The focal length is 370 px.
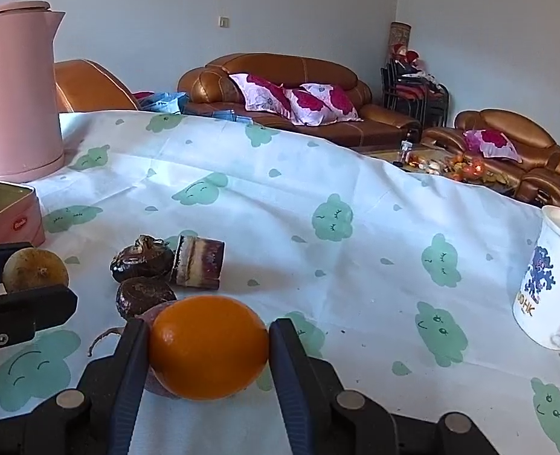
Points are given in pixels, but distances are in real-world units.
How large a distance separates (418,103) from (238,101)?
2.139 m

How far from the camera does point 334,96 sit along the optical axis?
9.767 feet

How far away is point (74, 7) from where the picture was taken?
1.863 metres

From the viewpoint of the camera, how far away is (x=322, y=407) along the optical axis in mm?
77

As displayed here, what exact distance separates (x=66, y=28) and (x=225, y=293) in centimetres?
251.4

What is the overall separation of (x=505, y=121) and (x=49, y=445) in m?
3.996

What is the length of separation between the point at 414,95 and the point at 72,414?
13.460 ft

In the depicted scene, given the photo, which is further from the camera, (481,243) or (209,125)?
(209,125)

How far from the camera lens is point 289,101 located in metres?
2.605

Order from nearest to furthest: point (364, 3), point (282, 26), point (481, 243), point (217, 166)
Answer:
point (481, 243), point (217, 166), point (282, 26), point (364, 3)

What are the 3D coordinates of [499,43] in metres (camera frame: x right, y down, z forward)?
(2.520, -1.962, 3.195)

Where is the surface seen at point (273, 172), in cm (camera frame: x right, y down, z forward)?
(-0.7, -6.2, 41.9)

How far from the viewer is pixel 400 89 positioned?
3701mm

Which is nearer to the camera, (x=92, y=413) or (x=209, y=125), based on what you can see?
(x=92, y=413)

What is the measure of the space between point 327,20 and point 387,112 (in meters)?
1.112

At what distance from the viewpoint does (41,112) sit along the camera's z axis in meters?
0.372

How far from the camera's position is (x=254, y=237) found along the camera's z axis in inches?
13.16

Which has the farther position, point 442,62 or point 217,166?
point 442,62

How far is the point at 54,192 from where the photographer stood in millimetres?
354

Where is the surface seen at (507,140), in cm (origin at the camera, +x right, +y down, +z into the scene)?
(213.3, -77.8, 289.4)

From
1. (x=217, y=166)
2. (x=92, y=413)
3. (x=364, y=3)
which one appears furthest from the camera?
(x=364, y=3)

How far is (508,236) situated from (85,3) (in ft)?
8.644

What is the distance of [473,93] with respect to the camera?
141.18 inches
